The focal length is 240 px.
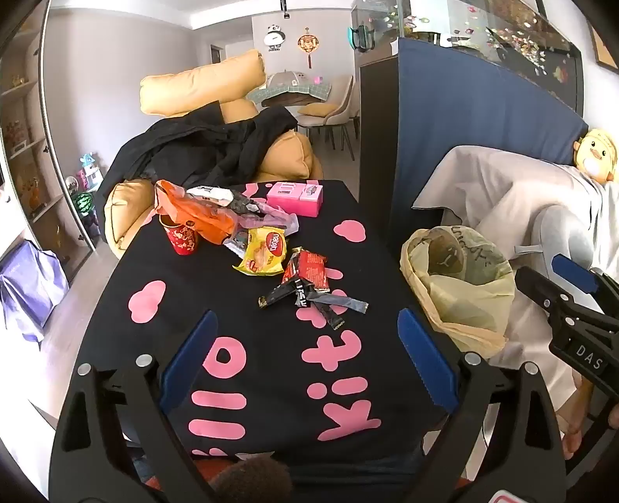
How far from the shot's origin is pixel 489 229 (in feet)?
1.276

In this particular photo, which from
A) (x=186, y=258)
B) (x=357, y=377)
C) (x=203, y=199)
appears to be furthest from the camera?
(x=186, y=258)

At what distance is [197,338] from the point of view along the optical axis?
0.275 ft

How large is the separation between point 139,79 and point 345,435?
3.506 m

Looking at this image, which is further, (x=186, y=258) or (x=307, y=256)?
(x=186, y=258)

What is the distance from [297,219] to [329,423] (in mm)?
388

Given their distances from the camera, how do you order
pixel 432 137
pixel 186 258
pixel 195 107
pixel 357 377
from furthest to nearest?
pixel 195 107 → pixel 432 137 → pixel 186 258 → pixel 357 377

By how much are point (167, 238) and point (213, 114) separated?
699 millimetres

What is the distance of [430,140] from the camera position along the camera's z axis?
1.682ft

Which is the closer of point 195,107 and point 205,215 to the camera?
point 205,215

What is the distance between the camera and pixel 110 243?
0.570 m

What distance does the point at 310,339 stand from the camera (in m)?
0.284

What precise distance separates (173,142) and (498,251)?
35.73 inches

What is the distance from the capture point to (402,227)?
2.238ft

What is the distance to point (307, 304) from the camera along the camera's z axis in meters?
0.322

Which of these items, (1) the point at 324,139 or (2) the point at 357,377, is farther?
(1) the point at 324,139

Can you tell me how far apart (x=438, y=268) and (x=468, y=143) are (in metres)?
0.381

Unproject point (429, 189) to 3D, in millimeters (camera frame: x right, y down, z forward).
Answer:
(330, -167, 583)

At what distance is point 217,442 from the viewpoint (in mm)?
173

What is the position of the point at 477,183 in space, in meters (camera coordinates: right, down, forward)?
(0.379, -0.151, 0.430)

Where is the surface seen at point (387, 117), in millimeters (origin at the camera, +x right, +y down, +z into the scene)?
(217, -371, 566)

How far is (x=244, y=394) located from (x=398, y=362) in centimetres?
18.2

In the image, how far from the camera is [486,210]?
1.331ft
